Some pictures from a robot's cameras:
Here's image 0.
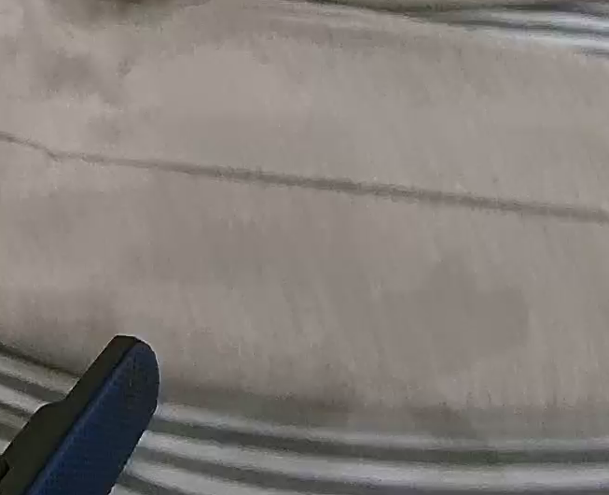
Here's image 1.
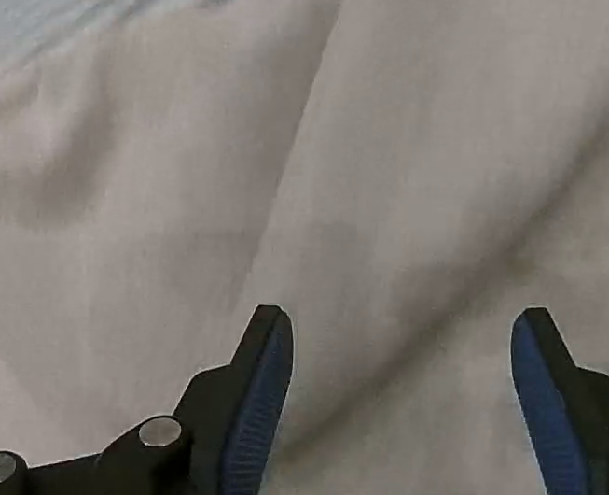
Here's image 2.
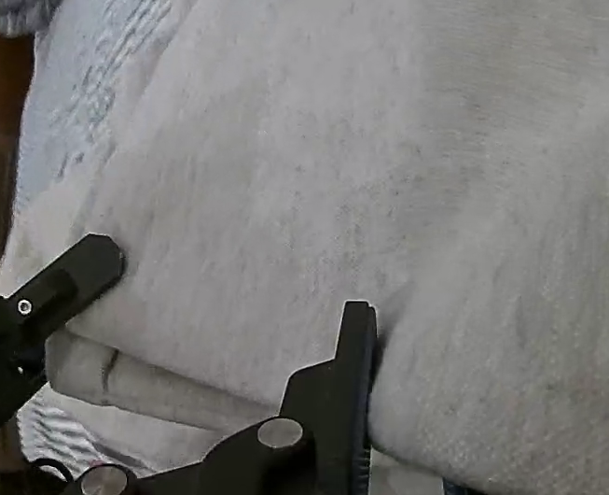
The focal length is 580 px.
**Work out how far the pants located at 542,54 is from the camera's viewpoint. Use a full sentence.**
From the viewpoint of this photo, the pants located at 542,54 are 11.1 cm away.

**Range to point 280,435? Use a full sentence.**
From the viewpoint of this photo, point 280,435 is 9.0 cm away.

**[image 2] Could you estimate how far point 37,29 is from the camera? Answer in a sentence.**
The distance between the camera and point 37,29 comes out to 118.6 cm.

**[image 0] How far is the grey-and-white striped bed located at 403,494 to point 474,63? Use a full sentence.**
The direct distance between the grey-and-white striped bed located at 403,494 and point 474,63 works out to 21.3 cm.

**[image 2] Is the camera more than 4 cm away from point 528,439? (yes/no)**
yes

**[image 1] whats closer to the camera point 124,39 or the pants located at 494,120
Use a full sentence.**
Checking point 124,39 against the pants located at 494,120, the one with less depth is the pants located at 494,120.

